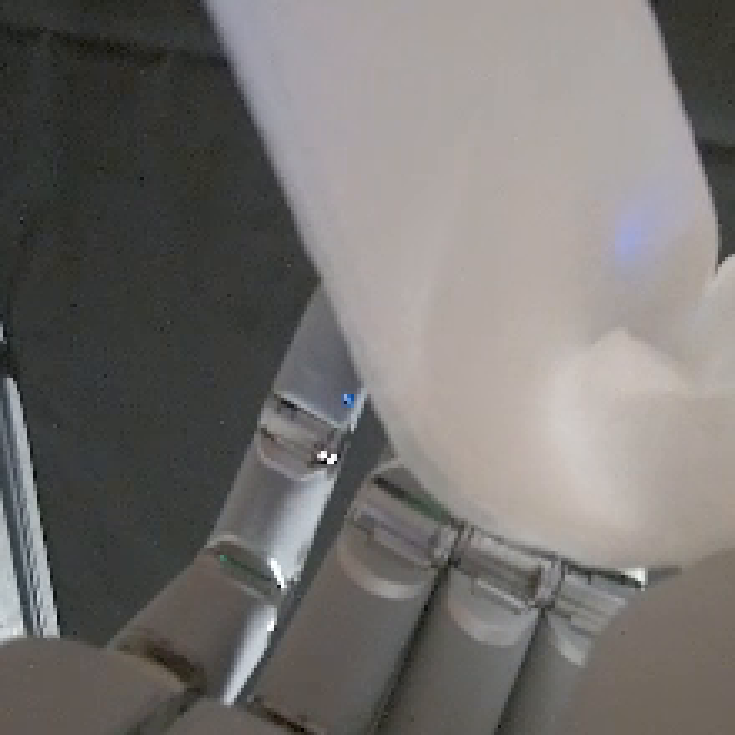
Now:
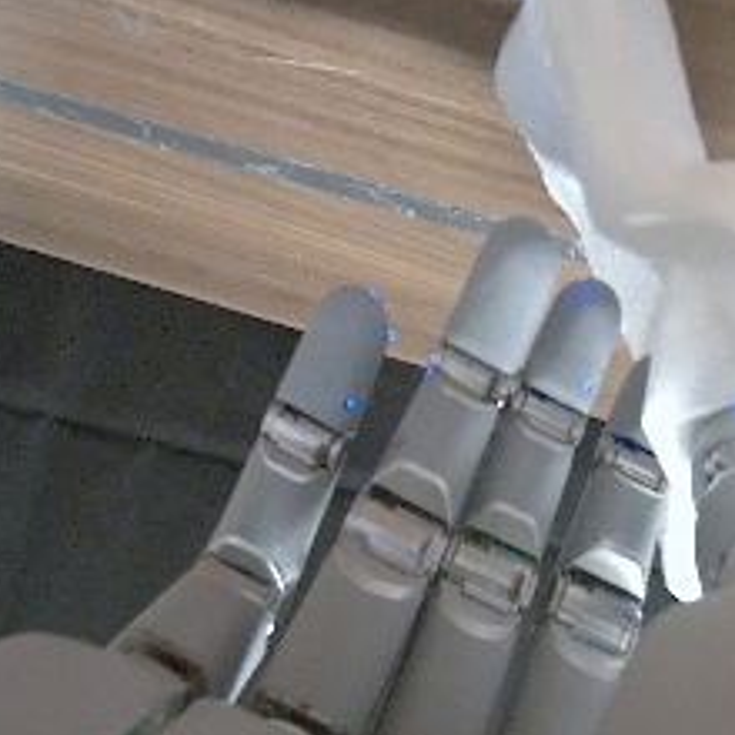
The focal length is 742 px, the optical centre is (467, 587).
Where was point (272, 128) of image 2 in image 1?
out of view
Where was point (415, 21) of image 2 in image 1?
out of view
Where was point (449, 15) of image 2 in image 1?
out of view
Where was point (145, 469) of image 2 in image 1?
[164, 89]
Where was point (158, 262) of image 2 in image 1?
out of view
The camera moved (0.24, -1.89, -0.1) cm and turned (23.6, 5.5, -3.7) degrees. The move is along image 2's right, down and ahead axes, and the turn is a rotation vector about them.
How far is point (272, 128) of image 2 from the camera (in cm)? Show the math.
Same point in image 1: out of view, so can't triangulate
Depth ≈ 23.4 cm
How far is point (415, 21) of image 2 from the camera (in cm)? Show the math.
Same point in image 1: out of view, so can't triangulate
Depth ≈ 16.4 cm
